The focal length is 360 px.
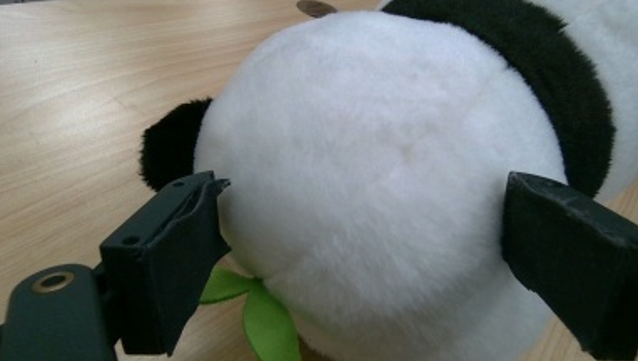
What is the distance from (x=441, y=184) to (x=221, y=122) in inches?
2.79

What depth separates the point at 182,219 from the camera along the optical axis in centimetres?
7.7

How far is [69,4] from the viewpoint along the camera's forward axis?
0.29 metres

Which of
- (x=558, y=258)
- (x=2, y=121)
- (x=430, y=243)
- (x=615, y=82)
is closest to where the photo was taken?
(x=558, y=258)

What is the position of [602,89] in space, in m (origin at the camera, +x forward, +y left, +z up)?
(0.128, -0.101, 0.032)

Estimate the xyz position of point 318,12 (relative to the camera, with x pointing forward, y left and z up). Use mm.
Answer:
(393, 1, 181)

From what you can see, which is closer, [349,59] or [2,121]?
[349,59]

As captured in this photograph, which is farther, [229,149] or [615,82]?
[615,82]

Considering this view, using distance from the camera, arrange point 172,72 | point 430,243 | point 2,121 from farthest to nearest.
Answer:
point 172,72, point 2,121, point 430,243

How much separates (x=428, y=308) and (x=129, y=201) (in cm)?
15.0

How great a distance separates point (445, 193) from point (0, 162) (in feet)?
0.68

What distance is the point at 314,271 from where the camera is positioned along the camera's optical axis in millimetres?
102

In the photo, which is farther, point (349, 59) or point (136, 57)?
point (136, 57)

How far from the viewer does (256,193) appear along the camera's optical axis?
0.11m

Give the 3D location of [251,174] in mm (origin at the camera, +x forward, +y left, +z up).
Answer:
(108, 20, 2)

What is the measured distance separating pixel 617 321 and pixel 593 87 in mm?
96

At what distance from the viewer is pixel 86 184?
7.10 inches

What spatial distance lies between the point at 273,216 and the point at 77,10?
294 millimetres

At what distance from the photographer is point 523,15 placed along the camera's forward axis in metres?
0.13

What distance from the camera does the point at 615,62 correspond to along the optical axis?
0.427 ft

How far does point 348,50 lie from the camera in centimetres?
11.1

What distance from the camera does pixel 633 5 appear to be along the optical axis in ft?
0.43

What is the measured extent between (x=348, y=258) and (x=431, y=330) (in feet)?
0.11
